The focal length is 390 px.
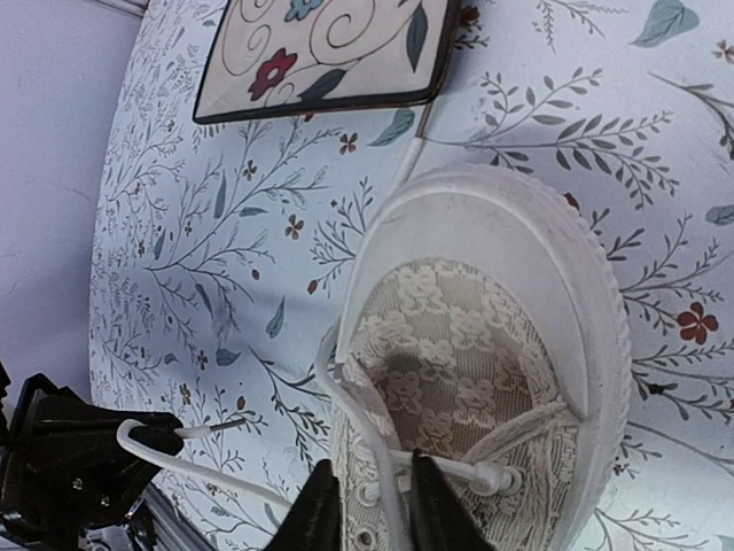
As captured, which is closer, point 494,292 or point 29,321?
point 494,292

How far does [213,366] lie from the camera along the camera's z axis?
0.257 m

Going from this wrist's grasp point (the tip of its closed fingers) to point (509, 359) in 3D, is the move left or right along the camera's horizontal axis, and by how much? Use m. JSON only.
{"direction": "right", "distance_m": 0.037}

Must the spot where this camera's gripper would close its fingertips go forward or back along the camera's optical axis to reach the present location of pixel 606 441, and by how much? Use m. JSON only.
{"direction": "back", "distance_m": 0.017}

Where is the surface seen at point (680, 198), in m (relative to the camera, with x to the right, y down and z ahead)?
(0.106, -0.026, 0.102)

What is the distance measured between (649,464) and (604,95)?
0.442 ft

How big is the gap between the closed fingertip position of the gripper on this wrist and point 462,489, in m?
0.025

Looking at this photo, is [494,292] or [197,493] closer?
[494,292]

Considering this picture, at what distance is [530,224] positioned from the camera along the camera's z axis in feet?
0.296

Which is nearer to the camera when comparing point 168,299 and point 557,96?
point 557,96

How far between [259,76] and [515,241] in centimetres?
20.8

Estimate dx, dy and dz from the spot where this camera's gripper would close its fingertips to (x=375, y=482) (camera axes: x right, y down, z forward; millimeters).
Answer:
(1, 9, 10)

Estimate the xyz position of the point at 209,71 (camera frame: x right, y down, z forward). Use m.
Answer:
(-0.123, -0.155, 0.257)

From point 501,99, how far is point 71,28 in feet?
2.385

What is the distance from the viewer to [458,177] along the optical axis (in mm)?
103

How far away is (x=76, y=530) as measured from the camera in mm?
133

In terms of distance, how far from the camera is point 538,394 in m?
0.086

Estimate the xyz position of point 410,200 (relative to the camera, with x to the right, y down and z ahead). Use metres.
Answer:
(0.012, -0.021, 0.109)

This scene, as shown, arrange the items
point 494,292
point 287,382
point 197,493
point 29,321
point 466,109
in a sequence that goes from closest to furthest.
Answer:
point 494,292 < point 466,109 < point 287,382 < point 197,493 < point 29,321

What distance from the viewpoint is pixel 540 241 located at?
0.088 metres

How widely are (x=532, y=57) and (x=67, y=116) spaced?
2.249 ft

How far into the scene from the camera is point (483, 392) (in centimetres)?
11.0

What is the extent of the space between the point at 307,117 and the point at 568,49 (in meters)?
0.143

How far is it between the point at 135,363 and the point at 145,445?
249 millimetres

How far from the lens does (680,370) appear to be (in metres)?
0.100

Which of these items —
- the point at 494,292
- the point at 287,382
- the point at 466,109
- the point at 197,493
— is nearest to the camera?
the point at 494,292

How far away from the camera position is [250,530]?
0.230 metres
